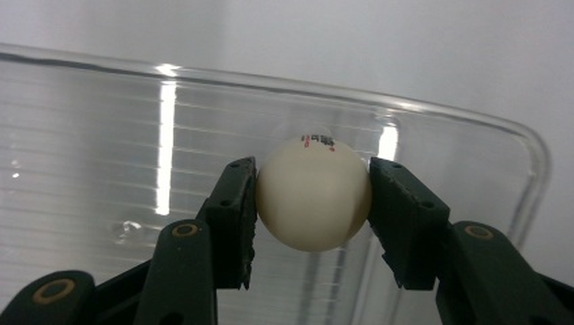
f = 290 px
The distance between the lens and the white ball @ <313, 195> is 0.074 m.
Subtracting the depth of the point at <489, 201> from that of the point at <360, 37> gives -0.022 m.
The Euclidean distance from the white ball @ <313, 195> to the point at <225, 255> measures 0.026 m.
